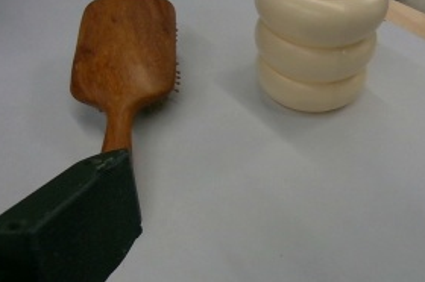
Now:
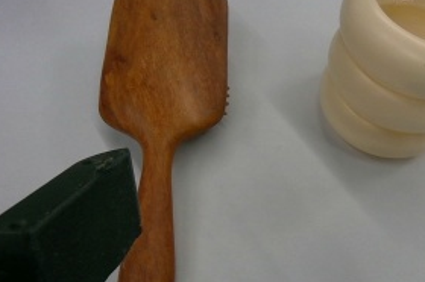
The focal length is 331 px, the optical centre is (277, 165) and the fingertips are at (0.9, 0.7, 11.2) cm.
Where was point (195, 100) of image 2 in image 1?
[148, 75]
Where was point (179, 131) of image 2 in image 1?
[136, 97]
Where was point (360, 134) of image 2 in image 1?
[290, 93]
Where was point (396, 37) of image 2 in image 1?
[297, 1]
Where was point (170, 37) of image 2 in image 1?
[127, 32]
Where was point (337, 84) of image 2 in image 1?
[266, 57]
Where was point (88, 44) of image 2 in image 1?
[60, 58]
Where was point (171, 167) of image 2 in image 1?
[131, 127]
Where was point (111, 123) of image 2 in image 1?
[80, 98]
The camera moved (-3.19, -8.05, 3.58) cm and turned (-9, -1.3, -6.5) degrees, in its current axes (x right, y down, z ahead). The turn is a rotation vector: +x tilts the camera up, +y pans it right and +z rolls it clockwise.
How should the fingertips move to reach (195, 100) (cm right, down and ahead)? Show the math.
Same point in image 1: (148, 75)
Lens distortion: small
Without the rotation = (148, 75) rotated by (9, 1.3, 6.5) degrees = (164, 3)
Disparity in y = 3 - 100 = -97 px
Pixels from centre = 3 - 165 = -162 px
Depth = (focal length * move down - pixels from centre * move ahead) / disparity = (331 * (-8.05) - (-162) * 3.58) / (-97) = (-2664.55 - (-579.96)) / (-97) = -2084.59 / (-97) = 21.5 cm
Right of the camera = (x - centre x) * depth / focal length = (195 - 277) * 21.5 / 331 = -5.3 cm
Down from the camera = (y - centre y) * depth / focal length = (100 - 165) * 21.5 / 331 = -4.2 cm
From the fingertips = (right, down, depth) - fingertips = (-5.3, -4.2, 21.5) - (0.9, 0.7, 11.2) = (-6.2, -4.9, 10.3) cm
Is that point where the fingertips would close? no
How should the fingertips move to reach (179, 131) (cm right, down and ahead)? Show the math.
Same point in image 1: (136, 97)
Lens distortion: small
Without the rotation = (136, 97) rotated by (9, 1.3, 6.5) degrees = (150, 25)
Disparity in y = 25 - 131 = -106 px
Pixels from centre = 25 - 165 = -140 px
Depth = (focal length * move down - pixels from centre * move ahead) / disparity = (331 * (-8.05) - (-140) * 3.58) / (-106) = (-2664.55 - (-501.2)) / (-106) = -2163.35 / (-106) = 20.4 cm
Right of the camera = (x - centre x) * depth / focal length = (179 - 277) * 20.4 / 331 = -6.0 cm
Down from the camera = (y - centre y) * depth / focal length = (131 - 165) * 20.4 / 331 = -2.1 cm
From the fingertips = (right, down, depth) - fingertips = (-6.0, -2.1, 20.4) - (0.9, 0.7, 11.2) = (-6.9, -2.8, 9.2) cm
Is that point where the fingertips would close? no
